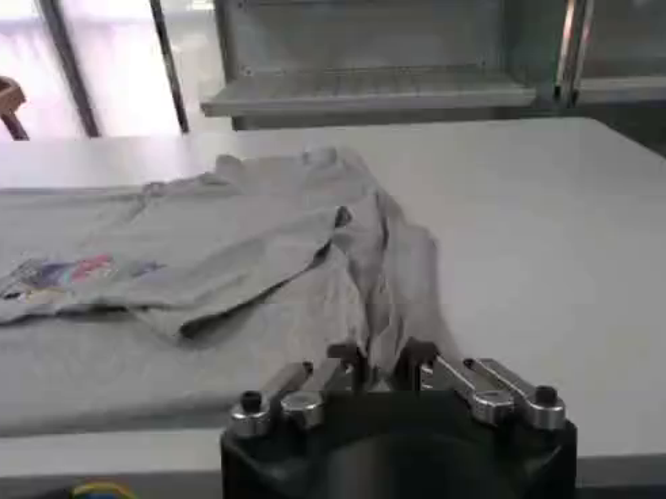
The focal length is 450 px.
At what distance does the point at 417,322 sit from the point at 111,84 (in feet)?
6.491

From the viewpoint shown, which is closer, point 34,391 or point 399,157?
point 34,391

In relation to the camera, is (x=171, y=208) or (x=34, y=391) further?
(x=171, y=208)

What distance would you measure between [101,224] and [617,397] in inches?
16.93

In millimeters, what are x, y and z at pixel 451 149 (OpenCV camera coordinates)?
(158, -132, 589)

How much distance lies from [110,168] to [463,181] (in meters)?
0.447

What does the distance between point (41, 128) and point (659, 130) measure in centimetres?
242.0

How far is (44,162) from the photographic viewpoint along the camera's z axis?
65.5cm

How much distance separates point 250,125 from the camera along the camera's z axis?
1574mm

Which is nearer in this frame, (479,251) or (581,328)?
(581,328)

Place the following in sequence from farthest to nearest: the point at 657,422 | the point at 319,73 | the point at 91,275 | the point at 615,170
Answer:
the point at 319,73 > the point at 615,170 > the point at 91,275 > the point at 657,422

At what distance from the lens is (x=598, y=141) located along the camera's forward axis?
58.6 cm

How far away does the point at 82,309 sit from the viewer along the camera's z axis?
30.6 centimetres

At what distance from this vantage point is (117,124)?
6.392 ft

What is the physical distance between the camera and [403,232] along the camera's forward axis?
1.185 ft

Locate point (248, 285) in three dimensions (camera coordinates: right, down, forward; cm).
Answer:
(-5.6, 2.4, 31.1)

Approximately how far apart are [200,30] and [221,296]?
1.688 meters

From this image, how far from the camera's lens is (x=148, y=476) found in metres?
0.214

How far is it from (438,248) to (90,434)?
0.264 metres

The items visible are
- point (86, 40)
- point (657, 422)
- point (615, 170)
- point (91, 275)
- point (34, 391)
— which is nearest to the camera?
point (657, 422)

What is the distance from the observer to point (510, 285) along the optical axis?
0.314m

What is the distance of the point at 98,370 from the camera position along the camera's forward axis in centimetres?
26.6

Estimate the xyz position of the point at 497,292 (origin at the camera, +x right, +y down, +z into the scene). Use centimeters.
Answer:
(11.6, 3.0, 30.9)
